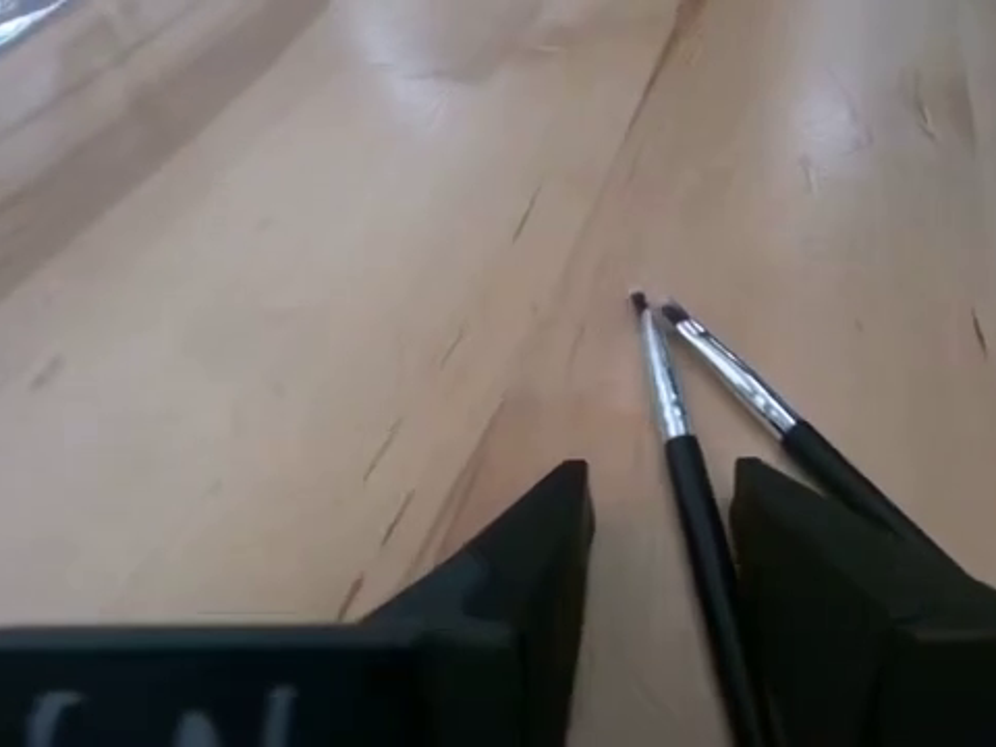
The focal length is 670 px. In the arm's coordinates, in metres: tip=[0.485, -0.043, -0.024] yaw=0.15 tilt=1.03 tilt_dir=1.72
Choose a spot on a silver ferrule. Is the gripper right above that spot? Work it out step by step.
Silver ferrule: at (671, 413)
Spot straight below the gripper: (663, 497)
Gap right in the image ≈ -0.001 m
Gap up in the image ≈ 0.001 m
Image right, in the arm's axes = (cos(yaw), sin(yaw)) = (cos(0.15), sin(0.15)) = (0.989, 0.149)
Image up, in the arm's axes = (-sin(yaw), cos(yaw)) = (-0.149, 0.989)
Move = gap right × image right + gap up × image up = -0.001 × (0.989, 0.149) + 0.001 × (-0.149, 0.989) = (-0.001, 0.001) m
Target = tip + move = (0.485, -0.043) + (-0.001, 0.001) = (0.484, -0.042) m
Distance to move = √((-0.001)² + 0.001²) = 0.001 m
Lined up (within 0.02 m)? 0.001 < 0.02, so yes
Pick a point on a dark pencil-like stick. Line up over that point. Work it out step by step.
Dark pencil-like stick: at (694, 499)
Spot straight below the gripper: (663, 497)
Gap right in the image ≈ 0.002 m
Gap up in the image ≈ -0.011 m
Image right, in the arm's axes = (cos(yaw), sin(yaw)) = (cos(0.15), sin(0.15)) = (0.989, 0.149)
Image up, in the arm's axes = (-sin(yaw), cos(yaw)) = (-0.149, 0.989)
Move = gap right × image right + gap up × image up = 0.002 × (0.989, 0.149) + (-0.011) × (-0.149, 0.989) = (0.004, -0.011) m
Target = tip + move = (0.485, -0.043) + (0.004, -0.011) = (0.489, -0.054) m
Distance to move = √(0.004² + (-0.011)²) = 0.012 m
Lined up before moving (within 0.02 m)? 0.012 < 0.02, so yes
